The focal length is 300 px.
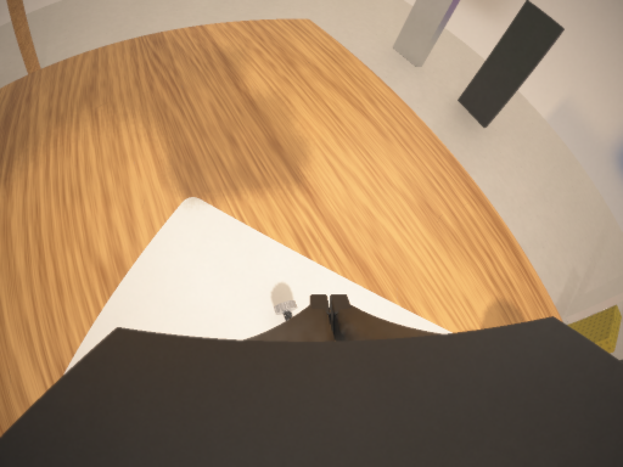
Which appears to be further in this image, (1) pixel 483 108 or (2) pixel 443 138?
(1) pixel 483 108

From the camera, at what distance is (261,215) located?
290 millimetres

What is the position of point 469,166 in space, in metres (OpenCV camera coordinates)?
(1.032, -0.442, 1.720)

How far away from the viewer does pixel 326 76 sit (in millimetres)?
449

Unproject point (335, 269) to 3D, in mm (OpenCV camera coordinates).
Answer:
(23, 35, 283)

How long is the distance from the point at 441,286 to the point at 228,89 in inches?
14.84

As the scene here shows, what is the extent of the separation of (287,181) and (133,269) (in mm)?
183

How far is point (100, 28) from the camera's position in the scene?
1598mm

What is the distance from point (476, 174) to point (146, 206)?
75.98 inches

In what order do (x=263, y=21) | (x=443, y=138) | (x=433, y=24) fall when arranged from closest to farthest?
(x=263, y=21), (x=443, y=138), (x=433, y=24)

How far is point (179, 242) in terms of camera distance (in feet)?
0.835

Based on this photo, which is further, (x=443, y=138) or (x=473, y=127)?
(x=473, y=127)

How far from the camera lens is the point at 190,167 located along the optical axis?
0.297 m

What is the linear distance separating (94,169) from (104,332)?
0.181 m

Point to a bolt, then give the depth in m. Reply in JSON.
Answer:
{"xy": [286, 309], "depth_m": 0.234}

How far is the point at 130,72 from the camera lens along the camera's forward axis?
1.151ft

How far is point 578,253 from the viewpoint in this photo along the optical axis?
67.84 inches

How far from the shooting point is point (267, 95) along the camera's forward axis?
385 millimetres
